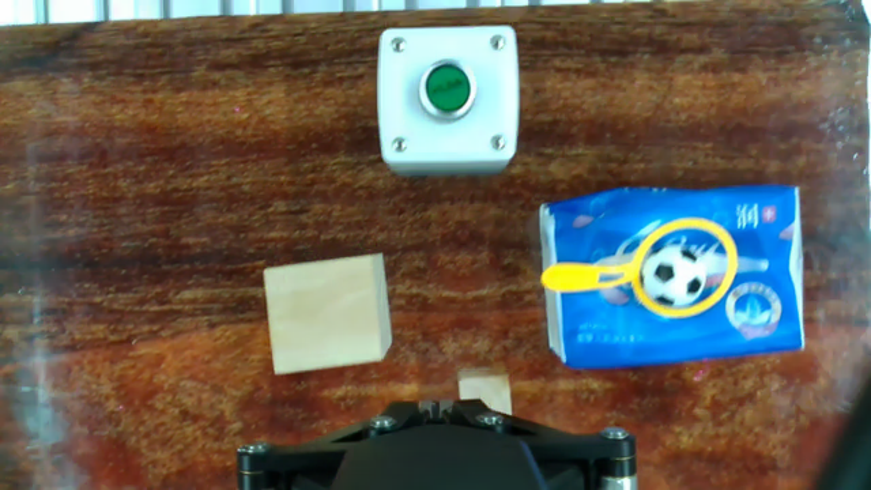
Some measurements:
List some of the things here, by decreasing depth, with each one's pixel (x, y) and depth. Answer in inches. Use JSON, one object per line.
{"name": "wooden block", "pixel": [493, 388], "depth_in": 14.9}
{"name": "blue tissue pack", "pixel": [761, 311], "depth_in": 14.4}
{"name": "yellow toy racket", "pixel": [560, 276], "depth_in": 14.3}
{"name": "small soccer ball", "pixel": [672, 275], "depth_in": 13.9}
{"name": "wooden block", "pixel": [328, 313], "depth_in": 13.7}

